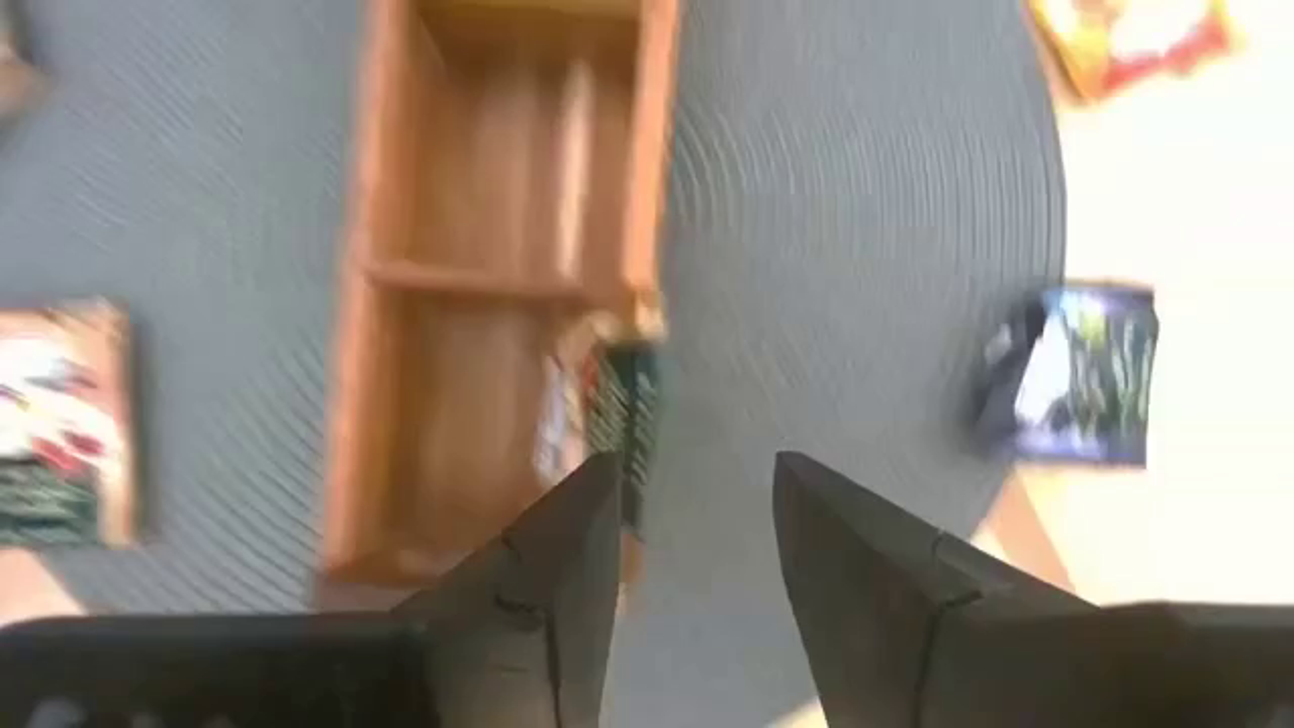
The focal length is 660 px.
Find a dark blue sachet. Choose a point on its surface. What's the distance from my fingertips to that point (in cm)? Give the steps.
Where the fingertips would meet: at (706, 480), depth ≈ 10.9 cm
Dark blue sachet: at (1070, 375), depth ≈ 21.2 cm
Ahead = object depth - fingertip depth = 21.2 - 10.9 = 10.3 cm
Right of the fingertips ≈ 12.9 cm
Down from the fingertips ≈ -1.7 cm
Total distance = sqrt(ahead^2 + right^2 + down^2) = sqrt(10.3^2 + 12.9^2 + (-1.7)^2) = 16.6 cm
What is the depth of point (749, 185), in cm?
22.0
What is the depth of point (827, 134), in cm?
22.1
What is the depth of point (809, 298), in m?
0.221
